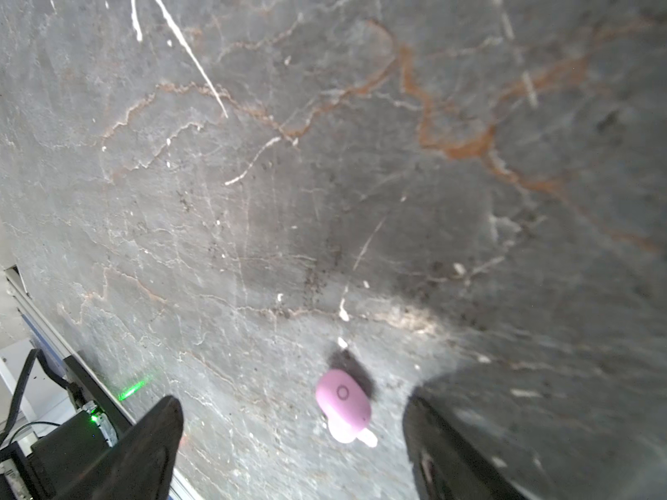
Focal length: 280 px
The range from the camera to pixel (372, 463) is 117 mm.
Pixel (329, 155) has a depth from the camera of 86 mm.
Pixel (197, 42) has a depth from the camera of 95 mm.
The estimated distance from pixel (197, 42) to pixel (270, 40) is 34 mm.
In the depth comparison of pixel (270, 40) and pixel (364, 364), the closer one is pixel (270, 40).
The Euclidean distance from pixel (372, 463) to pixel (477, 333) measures 73 mm.
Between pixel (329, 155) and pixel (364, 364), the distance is 70 mm.
